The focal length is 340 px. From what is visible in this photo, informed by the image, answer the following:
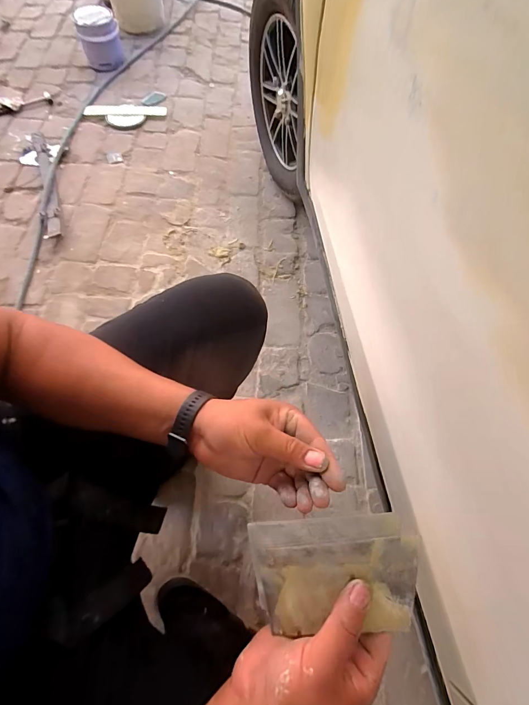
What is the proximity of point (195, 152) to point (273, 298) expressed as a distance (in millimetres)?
739

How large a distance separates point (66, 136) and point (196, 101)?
55.1 centimetres

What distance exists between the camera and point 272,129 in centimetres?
114.7

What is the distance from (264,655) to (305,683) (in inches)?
1.77

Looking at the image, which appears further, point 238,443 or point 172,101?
point 172,101

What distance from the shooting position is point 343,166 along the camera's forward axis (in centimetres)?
57.5

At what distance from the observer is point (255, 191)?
125.5cm

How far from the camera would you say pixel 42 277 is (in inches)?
40.84

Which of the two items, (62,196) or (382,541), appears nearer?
(382,541)

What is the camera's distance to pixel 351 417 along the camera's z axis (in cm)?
86.3

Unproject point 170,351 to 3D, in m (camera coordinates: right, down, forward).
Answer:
(-0.127, -0.002, 0.462)

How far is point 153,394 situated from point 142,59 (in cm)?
191.8

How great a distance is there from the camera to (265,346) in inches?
37.53

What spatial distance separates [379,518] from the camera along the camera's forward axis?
278 millimetres

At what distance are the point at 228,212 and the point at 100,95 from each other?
0.87m

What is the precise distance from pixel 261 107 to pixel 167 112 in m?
0.45

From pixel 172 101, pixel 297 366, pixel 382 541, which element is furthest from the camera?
pixel 172 101

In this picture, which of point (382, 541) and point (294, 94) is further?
point (294, 94)

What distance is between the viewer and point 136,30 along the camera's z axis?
5.437 ft

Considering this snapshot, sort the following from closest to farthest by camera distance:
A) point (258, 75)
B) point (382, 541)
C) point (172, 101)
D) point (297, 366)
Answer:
point (382, 541) < point (297, 366) < point (258, 75) < point (172, 101)

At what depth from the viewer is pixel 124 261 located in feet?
3.54

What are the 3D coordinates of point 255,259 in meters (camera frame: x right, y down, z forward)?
(-0.030, -0.299, 1.107)

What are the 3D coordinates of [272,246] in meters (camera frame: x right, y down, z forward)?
(0.026, -0.349, 1.131)
